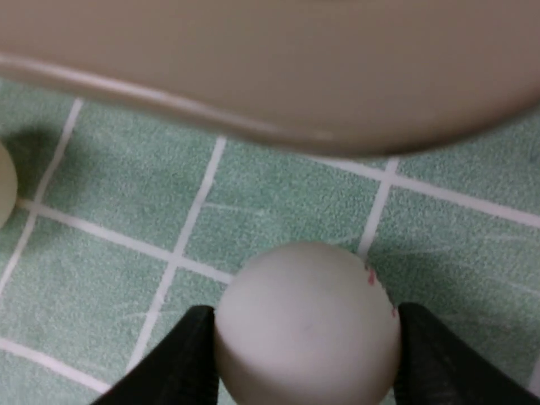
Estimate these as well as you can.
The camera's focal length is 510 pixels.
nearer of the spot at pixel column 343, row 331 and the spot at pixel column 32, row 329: spot at pixel column 343, row 331
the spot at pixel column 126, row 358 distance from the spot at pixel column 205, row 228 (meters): 0.04
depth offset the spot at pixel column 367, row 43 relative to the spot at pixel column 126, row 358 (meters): -0.09
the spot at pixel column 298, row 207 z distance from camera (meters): 0.13
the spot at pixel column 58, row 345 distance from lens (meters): 0.14
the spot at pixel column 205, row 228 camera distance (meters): 0.14
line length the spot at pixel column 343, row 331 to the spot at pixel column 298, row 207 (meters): 0.05
